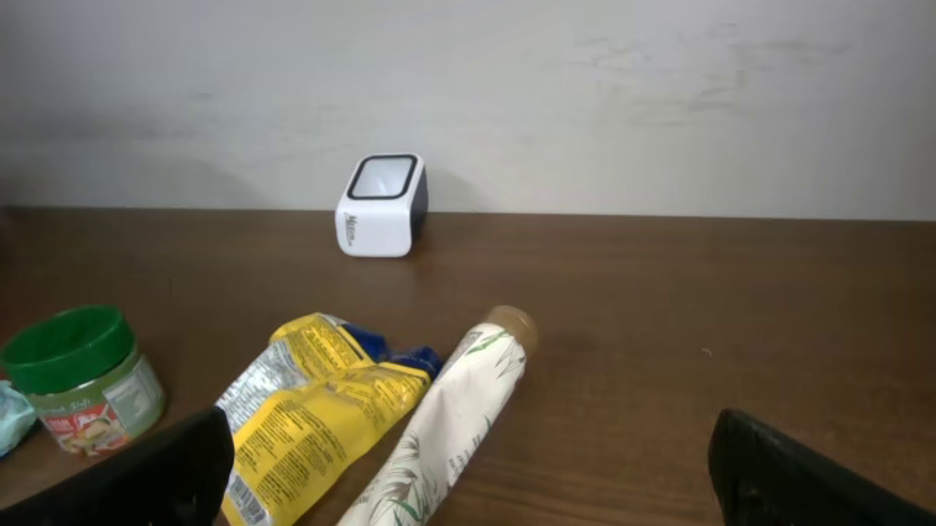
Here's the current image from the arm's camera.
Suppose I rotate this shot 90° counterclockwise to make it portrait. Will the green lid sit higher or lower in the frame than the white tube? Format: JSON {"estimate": "lower"}
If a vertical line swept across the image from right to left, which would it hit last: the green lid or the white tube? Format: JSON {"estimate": "the green lid"}
